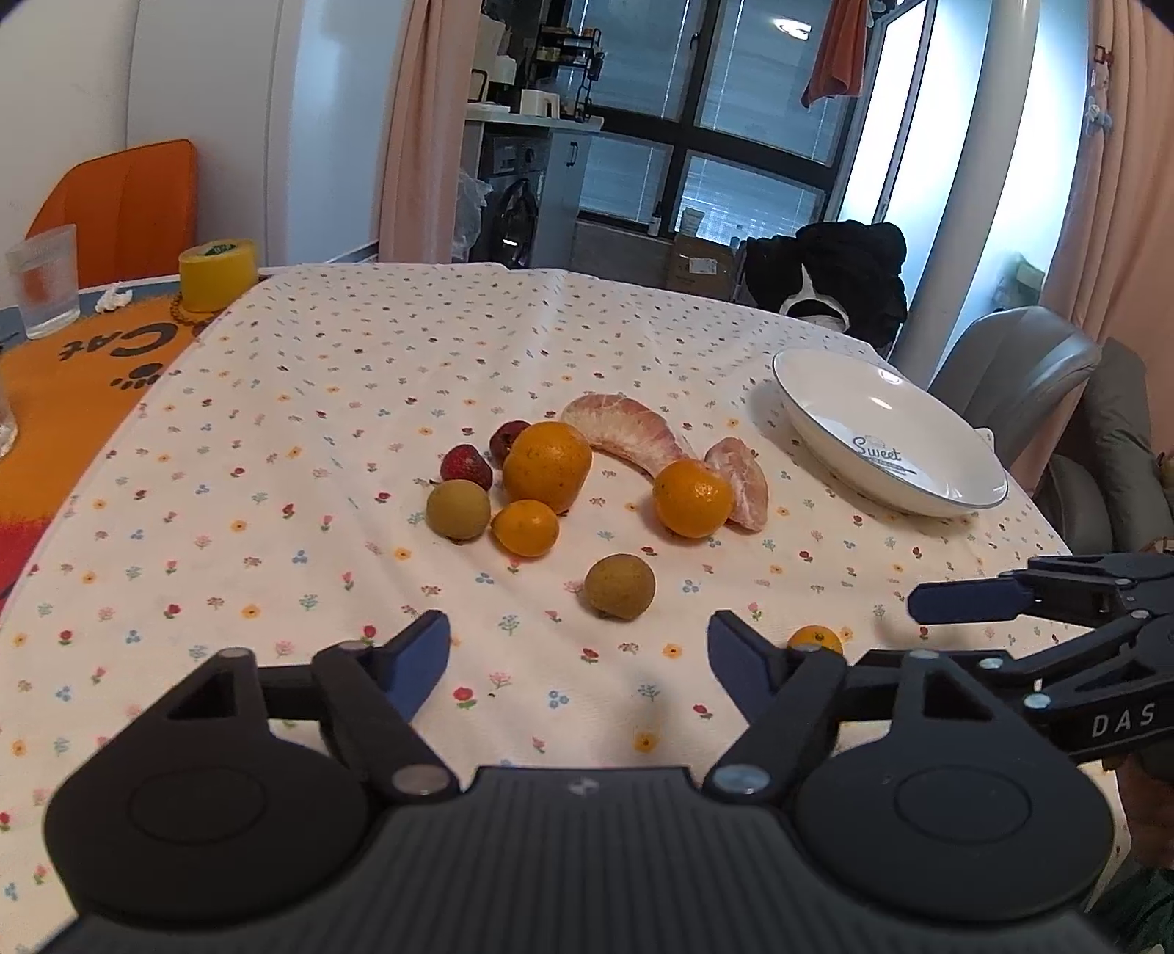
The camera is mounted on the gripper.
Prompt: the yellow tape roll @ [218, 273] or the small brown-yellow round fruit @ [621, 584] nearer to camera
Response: The small brown-yellow round fruit.

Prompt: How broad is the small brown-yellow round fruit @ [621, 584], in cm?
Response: ~2.8 cm.

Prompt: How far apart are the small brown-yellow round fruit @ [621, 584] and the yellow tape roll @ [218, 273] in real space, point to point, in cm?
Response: ~43.8 cm.

